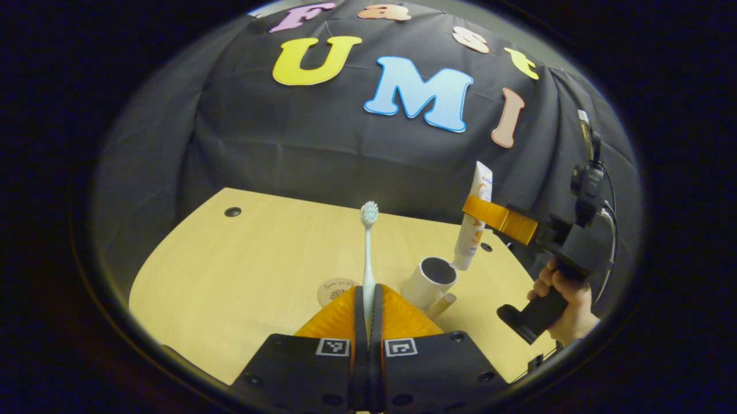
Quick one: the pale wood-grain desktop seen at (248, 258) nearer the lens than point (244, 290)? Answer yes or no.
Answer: No
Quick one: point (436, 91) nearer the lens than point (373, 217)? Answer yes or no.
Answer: No
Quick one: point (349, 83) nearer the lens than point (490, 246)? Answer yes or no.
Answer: Yes
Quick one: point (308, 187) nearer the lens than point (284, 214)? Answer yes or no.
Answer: No
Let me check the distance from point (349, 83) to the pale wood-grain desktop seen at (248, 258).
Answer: About 77.6 centimeters.
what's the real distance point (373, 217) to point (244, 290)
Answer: Close to 35.5 centimeters.
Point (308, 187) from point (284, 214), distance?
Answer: Around 25.0 centimeters, point to point.
